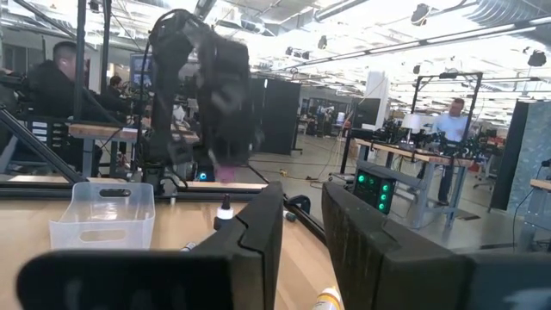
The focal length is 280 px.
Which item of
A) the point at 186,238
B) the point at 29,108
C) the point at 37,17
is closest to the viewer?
the point at 186,238

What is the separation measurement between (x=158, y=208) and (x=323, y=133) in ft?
15.33

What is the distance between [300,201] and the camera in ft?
2.62

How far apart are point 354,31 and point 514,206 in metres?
3.45

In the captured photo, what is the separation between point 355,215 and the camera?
0.08m

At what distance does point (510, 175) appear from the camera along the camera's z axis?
349.2 centimetres

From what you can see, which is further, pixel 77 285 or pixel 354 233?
pixel 354 233

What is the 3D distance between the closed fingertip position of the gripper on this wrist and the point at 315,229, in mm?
578

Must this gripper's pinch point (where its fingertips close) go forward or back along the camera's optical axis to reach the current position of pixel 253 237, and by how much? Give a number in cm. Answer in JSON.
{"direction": "back", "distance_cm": 4.4}

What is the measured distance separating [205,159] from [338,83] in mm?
4982

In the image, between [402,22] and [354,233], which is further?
[402,22]

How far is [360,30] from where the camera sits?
4646mm

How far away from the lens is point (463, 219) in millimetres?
3754

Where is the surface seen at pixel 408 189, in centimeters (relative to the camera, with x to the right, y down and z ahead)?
(182.5, 47.9, 378.8)

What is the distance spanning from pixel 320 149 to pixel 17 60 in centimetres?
461.9

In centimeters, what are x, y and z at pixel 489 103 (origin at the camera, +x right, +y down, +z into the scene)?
(329.0, -79.1, 421.1)

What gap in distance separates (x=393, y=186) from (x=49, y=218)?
11.550ft

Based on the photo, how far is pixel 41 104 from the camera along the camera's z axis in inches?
68.57

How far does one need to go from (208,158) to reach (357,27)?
4.87 m

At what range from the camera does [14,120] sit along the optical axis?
600 millimetres

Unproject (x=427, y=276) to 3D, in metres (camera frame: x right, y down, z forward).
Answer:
(0.025, 0.020, 0.045)

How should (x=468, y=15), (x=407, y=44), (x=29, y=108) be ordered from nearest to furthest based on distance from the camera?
(x=29, y=108)
(x=468, y=15)
(x=407, y=44)

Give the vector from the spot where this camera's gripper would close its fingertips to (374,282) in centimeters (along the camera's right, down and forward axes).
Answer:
(1.2, 1.0, -4.7)

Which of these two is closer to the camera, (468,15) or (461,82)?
(468,15)

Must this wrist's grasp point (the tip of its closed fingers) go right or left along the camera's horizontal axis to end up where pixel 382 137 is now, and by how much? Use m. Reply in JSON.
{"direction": "right", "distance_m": 1.346}

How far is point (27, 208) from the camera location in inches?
22.48

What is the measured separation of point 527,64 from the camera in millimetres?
4092
